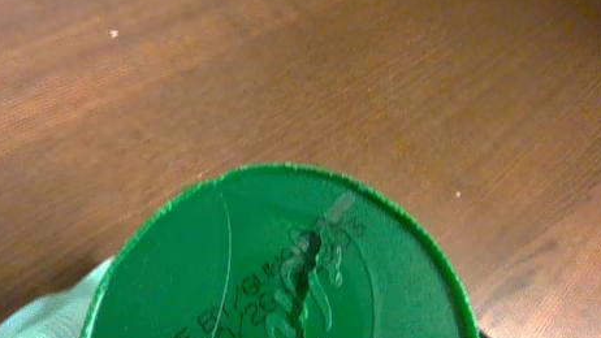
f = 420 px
Assess if the point at (537, 284) is at a larger distance from the camera than the point at (479, 31). Write 1 for yes and 0 for no. 0
Assess if the point at (8, 259) is at a larger distance from the camera than the point at (517, 317). Write 1 for yes and 0 for no. 0
Assess if the point at (142, 255) is at a larger distance from the camera than the point at (323, 33). Write 1 for yes and 0 for no. 0
